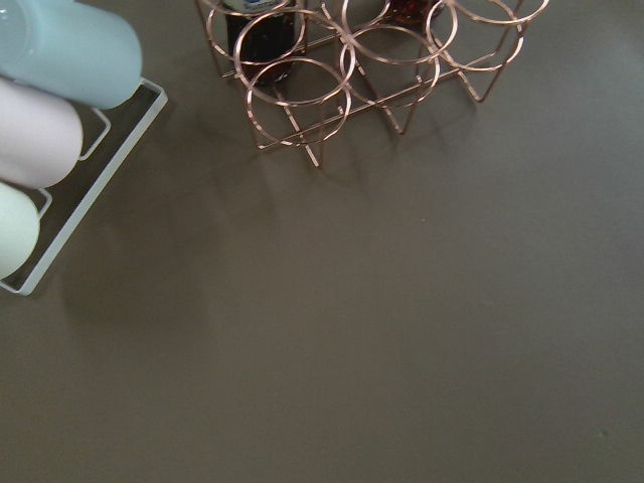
| the spot at pixel (406, 41) depth value | 453 mm. |
| measured depth of the spot at pixel (46, 445) | 371 mm. |
| the spot at pixel (235, 25) depth value | 406 mm. |
| the spot at pixel (119, 366) camera distance | 385 mm. |
| the spot at pixel (64, 165) depth estimate | 296 mm. |
| the spot at pixel (579, 382) camera depth | 376 mm. |
| camera-to-spot at pixel (582, 266) distance | 398 mm. |
